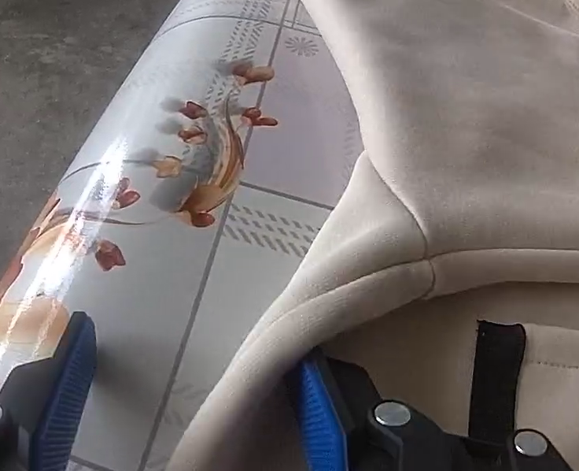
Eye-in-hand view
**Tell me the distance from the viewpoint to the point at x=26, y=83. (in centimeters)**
82.2 cm

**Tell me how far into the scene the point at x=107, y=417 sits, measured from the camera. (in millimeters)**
113 mm

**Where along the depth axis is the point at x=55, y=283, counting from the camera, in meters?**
0.134 m

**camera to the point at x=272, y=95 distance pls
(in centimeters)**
18.6 cm

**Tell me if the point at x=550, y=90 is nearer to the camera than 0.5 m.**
yes

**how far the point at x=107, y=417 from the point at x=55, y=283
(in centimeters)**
4.6 cm

